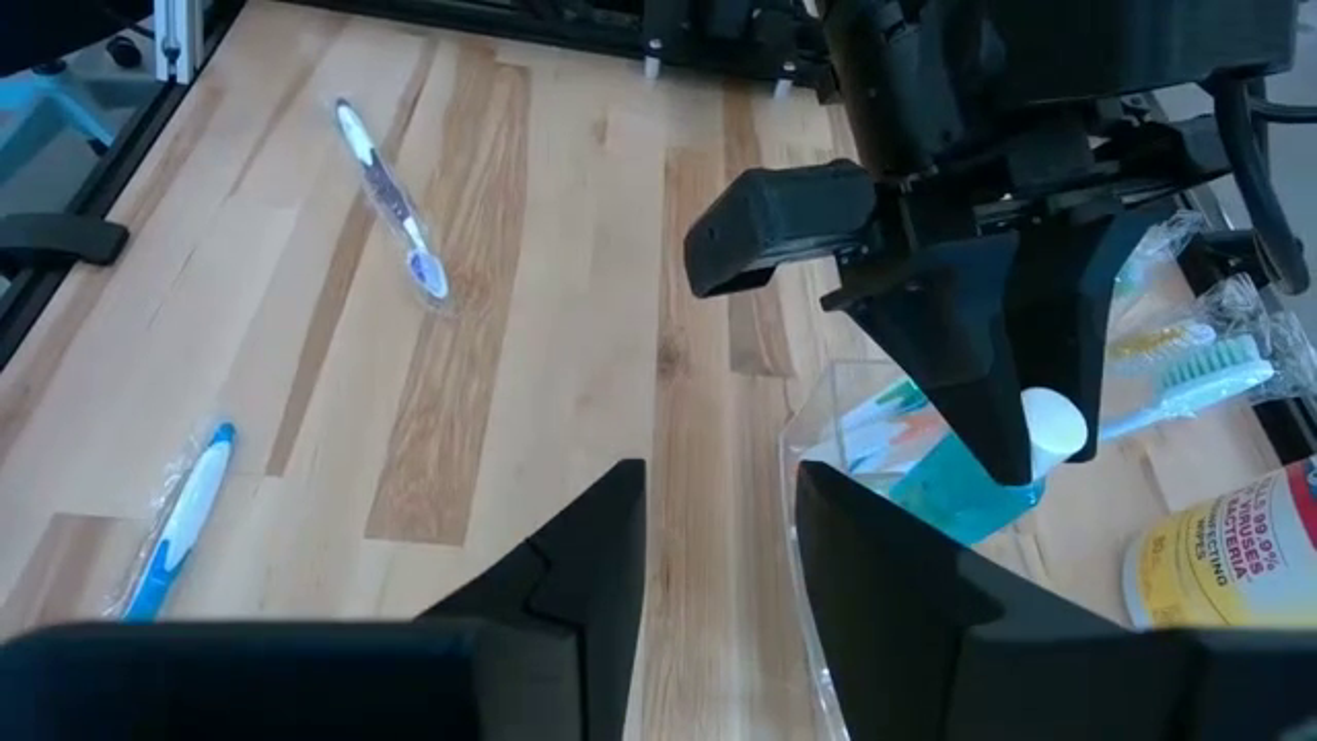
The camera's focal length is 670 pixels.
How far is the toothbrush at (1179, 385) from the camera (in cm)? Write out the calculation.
Real size ≈ 1.7 cm
Opposite edges: (1171, 366), (1192, 415)
Size in pixels = √((1192 - 1171)² + (415 - 366)²) = 53 px
Depth = focal length × real size / size in pixels = 670 × 1.7 / 53 = 21.5 cm
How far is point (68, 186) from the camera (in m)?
1.40
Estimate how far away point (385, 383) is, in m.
0.35
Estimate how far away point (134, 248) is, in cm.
36.8
